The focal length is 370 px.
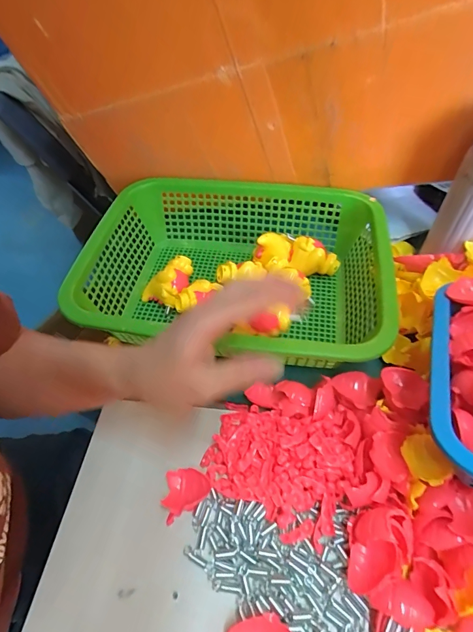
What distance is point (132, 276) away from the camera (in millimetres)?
504

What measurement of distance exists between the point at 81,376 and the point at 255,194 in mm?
336

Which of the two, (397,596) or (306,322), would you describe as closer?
(397,596)

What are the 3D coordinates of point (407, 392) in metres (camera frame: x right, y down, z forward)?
(0.159, 0.071, 0.340)

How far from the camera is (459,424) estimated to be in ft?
0.86

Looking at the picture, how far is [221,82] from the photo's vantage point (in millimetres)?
410

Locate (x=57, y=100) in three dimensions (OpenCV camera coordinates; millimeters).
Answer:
(-231, -277, 471)

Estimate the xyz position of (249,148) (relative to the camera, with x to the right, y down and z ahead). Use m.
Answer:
(0.018, -0.218, 0.478)

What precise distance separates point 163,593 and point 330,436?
19.2 cm

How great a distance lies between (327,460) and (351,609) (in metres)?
0.11

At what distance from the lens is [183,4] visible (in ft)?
1.18

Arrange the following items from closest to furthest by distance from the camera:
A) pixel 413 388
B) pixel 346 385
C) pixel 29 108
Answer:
pixel 413 388
pixel 346 385
pixel 29 108

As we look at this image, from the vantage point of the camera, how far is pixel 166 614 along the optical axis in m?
0.29

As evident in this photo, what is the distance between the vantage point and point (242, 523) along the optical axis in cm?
32.3

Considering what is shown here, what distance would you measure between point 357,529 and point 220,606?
126 millimetres

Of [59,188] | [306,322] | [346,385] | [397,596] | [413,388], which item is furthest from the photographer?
[59,188]

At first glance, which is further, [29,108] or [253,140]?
[29,108]

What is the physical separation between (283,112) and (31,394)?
41.7 cm

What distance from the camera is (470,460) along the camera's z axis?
236 millimetres

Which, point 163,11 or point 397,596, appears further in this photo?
point 163,11

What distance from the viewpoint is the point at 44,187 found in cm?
96.5

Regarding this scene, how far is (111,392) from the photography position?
282mm

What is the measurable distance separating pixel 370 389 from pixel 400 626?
0.18 metres
